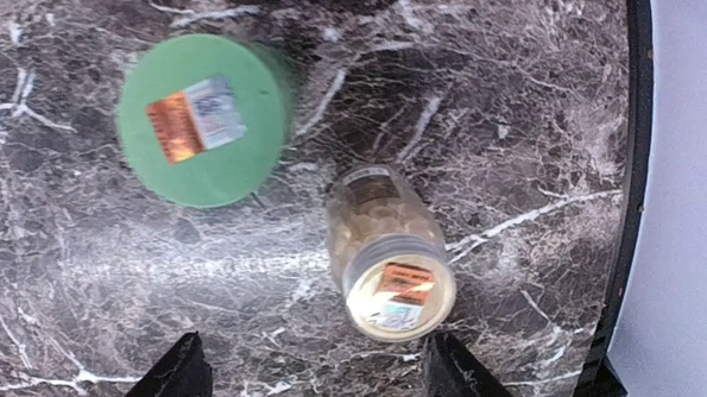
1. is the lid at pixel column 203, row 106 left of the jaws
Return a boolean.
true
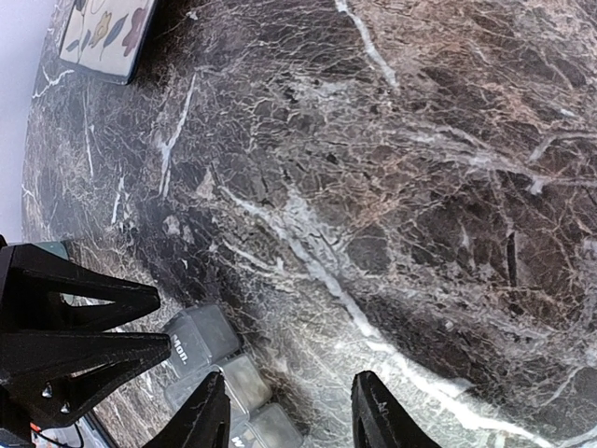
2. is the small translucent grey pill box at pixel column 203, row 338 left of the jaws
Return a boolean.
true
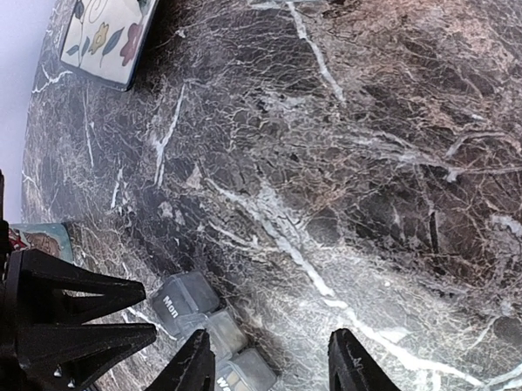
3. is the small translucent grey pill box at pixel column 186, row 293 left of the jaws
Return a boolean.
true
